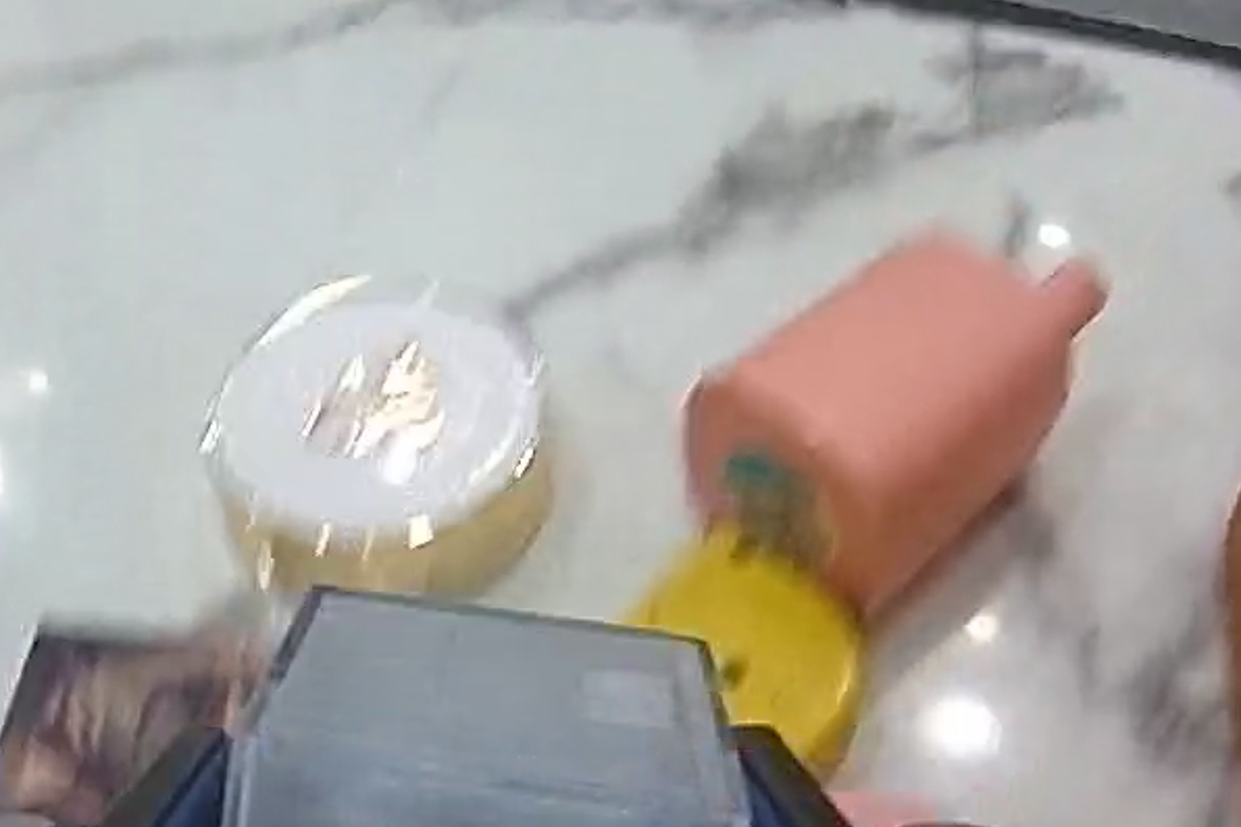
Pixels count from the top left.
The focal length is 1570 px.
Determine whether the pink pump bottle is narrower than 90 mm.
yes
how big is the pink pump bottle lengthwise
Tell me briefly.
Probably 83 mm.
Find the distance between the pink pump bottle and the camera. Tell me briefly.
That's 295 mm.
